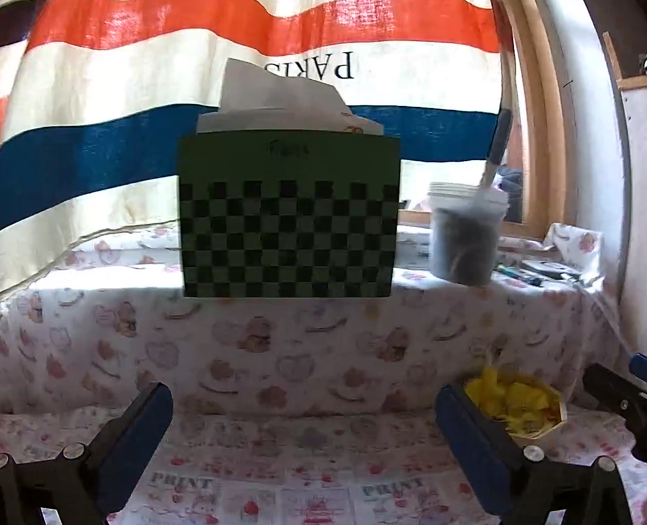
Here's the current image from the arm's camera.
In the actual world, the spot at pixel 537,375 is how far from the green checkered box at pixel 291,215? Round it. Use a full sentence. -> The spot at pixel 537,375 and the green checkered box at pixel 291,215 sit about 37 centimeters from each other.
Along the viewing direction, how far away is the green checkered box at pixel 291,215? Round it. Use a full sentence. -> The green checkered box at pixel 291,215 appears at a camera distance of 23 centimeters.
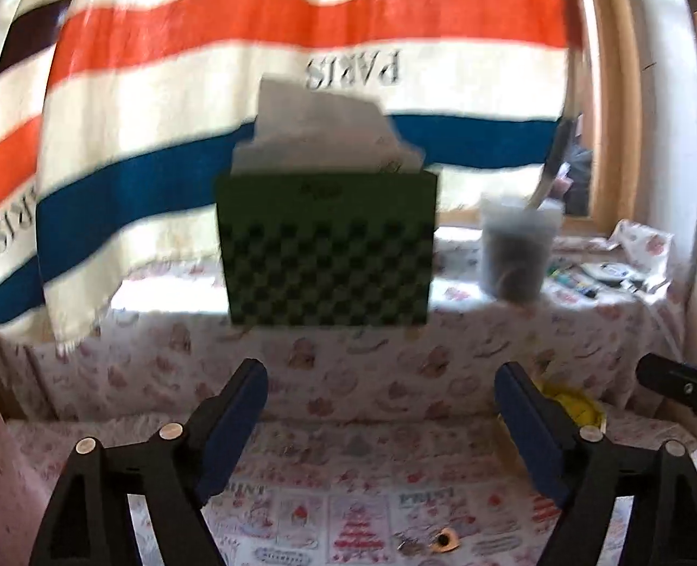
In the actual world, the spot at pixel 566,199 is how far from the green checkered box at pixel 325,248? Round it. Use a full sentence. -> The spot at pixel 566,199 and the green checkered box at pixel 325,248 sit about 46 centimeters from each other.
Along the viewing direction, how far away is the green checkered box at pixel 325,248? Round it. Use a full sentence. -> The green checkered box at pixel 325,248 appears at a camera distance of 25 centimeters.
